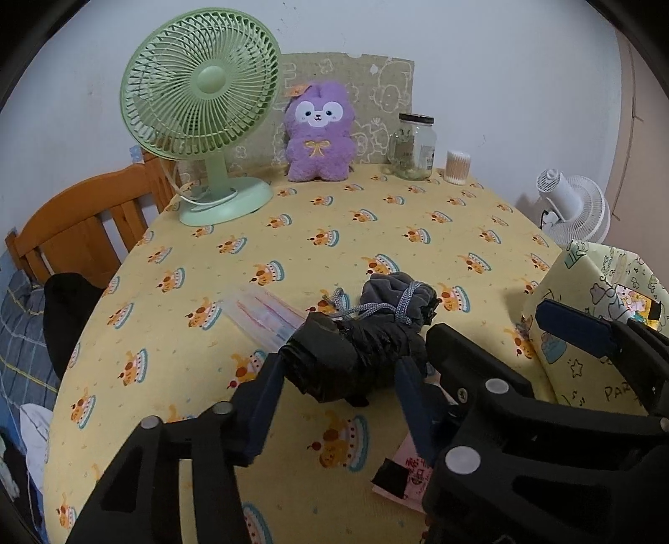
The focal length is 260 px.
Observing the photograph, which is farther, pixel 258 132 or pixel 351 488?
pixel 258 132

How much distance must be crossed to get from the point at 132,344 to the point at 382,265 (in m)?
0.269

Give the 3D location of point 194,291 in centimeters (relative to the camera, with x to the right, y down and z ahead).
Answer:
(-14.9, -0.1, 24.0)

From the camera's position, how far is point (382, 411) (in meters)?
0.154

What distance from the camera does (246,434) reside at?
0.068 metres

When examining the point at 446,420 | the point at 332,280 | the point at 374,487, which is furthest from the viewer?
the point at 332,280

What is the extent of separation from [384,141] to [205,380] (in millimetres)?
592

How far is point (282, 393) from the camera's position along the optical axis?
0.540 ft

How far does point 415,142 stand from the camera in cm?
42.8

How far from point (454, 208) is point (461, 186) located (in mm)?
157

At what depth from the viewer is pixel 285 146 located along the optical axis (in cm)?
50.3

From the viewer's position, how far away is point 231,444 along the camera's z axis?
0.209 ft

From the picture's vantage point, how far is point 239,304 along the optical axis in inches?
8.93

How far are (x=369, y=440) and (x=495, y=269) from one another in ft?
0.788

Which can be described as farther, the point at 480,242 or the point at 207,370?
the point at 480,242

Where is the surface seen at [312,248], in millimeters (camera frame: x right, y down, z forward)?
(-28, -51, 291)

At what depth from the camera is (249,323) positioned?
21.0 centimetres

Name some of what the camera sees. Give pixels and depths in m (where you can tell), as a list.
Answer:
- clear pink sleeve (264, 314)
- yellow tablecloth (376, 218): 0.346 m
